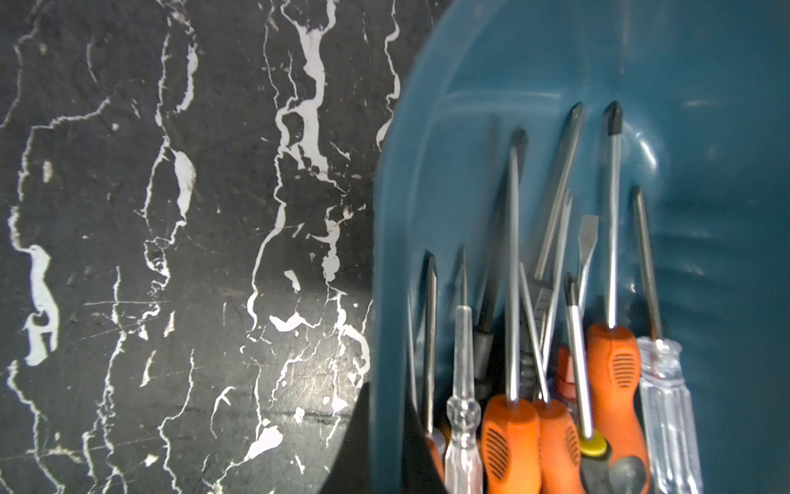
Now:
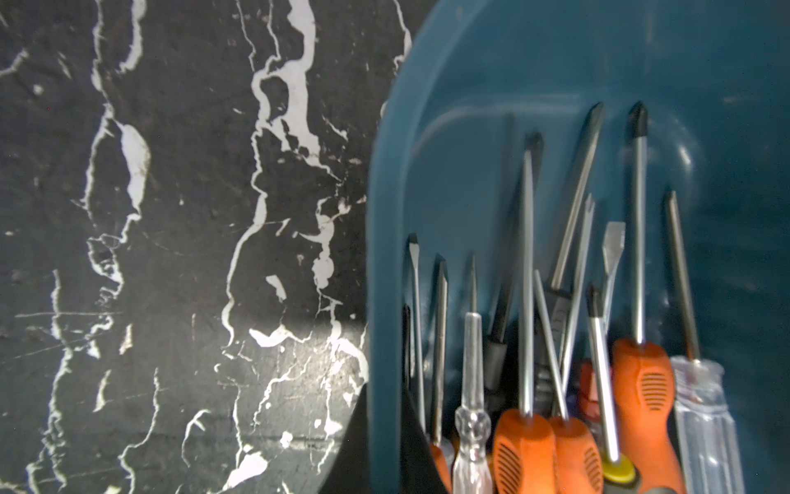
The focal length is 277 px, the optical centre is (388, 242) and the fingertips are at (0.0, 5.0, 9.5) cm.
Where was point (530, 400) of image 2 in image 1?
[515, 386]
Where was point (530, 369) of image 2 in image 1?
[515, 357]
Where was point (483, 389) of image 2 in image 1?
[473, 379]
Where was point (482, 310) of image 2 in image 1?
[471, 303]
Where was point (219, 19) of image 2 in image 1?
[252, 71]
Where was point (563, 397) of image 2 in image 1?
[544, 381]
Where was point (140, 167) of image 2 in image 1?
[187, 184]
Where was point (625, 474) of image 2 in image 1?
[598, 448]
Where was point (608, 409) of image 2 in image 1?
[583, 390]
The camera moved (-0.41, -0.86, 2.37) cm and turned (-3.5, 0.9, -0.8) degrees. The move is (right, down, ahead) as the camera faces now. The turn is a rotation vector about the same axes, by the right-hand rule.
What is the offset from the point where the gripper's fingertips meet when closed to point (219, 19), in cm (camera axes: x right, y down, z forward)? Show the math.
Match in image 1: (252, 71)
Lens distortion: small
With the camera's turn undone = (252, 71) rotated by (3.5, -0.9, 0.8) degrees = (243, 43)
Disparity in x = 243 - 219 = 24 px
Pixels from centre = 243 - 388 = -145 px
Depth = (focal length * move right - pixels from centre * move ahead) / disparity = (277 * (-0.41) - (-145) * 2.37) / 24 = (-113.57 - (-343.65)) / 24 = 230.08 / 24 = 9.6 cm
Right of the camera ≈ -5.8 cm
Down from the camera ≈ -7.2 cm
From the fingertips = (right, down, depth) - fingertips = (-5.8, -7.2, 9.6) - (0.0, 5.0, 9.5) = (-5.8, -12.2, 0.1) cm
If I closed now, would that point be between the fingertips? no
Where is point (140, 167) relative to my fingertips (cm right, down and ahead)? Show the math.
Match in image 1: (187, 184)
Lens distortion: small
With the camera's turn undone = (187, 184) rotated by (3.5, -0.9, 0.8) degrees = (178, 162)
Disparity in x = 178 - 140 = 38 px
Pixels from centre = 178 - 388 = -210 px
Depth = (focal length * move right - pixels from centre * move ahead) / disparity = (277 * (-0.41) - (-210) * 2.37) / 38 = (-113.57 - (-497.7)) / 38 = 384.13 / 38 = 10.1 cm
Right of the camera ≈ -9.1 cm
Down from the camera ≈ -2.5 cm
From the fingertips = (right, down, depth) - fingertips = (-9.1, -2.5, 10.1) - (0.0, 5.0, 9.5) = (-9.1, -7.5, 0.6) cm
If I closed now, would that point be between the fingertips? no
